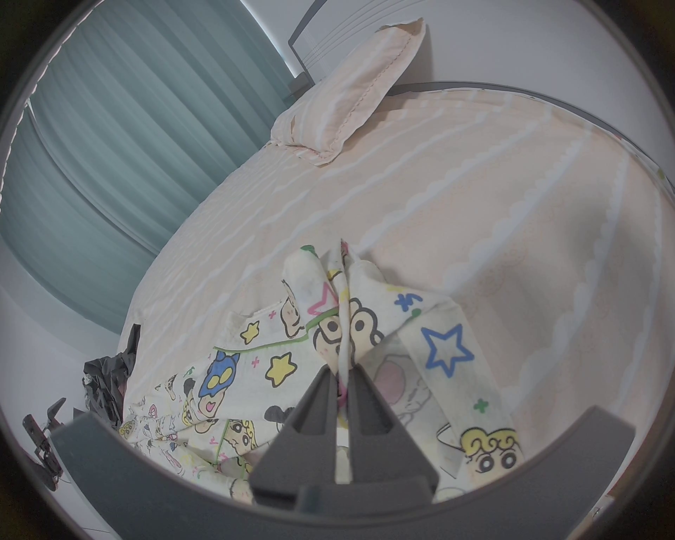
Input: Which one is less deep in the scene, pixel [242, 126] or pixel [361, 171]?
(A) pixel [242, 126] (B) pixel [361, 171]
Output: B
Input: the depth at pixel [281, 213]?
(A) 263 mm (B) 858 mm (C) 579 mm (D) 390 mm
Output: A
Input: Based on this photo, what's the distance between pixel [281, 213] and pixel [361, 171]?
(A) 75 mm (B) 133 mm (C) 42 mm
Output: B
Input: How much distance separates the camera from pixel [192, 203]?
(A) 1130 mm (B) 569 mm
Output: A
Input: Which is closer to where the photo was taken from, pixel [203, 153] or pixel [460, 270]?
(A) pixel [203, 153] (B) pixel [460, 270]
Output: B
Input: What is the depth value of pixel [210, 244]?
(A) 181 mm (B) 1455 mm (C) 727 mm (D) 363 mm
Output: D
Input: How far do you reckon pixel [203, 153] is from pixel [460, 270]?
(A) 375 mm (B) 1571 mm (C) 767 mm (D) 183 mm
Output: B
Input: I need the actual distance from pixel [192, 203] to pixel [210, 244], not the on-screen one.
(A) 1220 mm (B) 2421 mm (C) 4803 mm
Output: A
